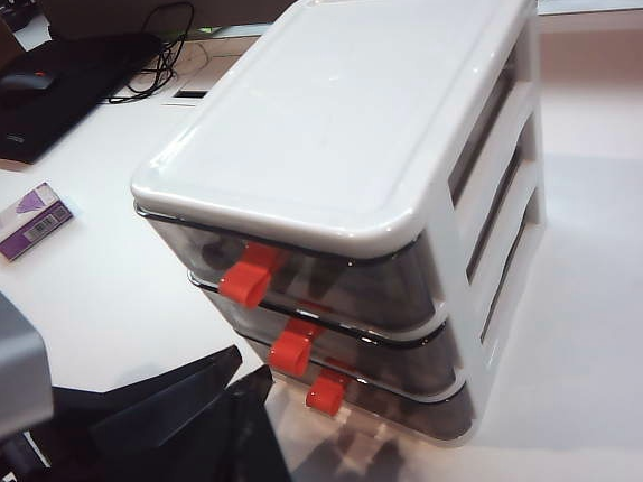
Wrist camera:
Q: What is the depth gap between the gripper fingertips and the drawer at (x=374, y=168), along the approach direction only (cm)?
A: 9.2
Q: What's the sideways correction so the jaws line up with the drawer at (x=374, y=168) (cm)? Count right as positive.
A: +3.5
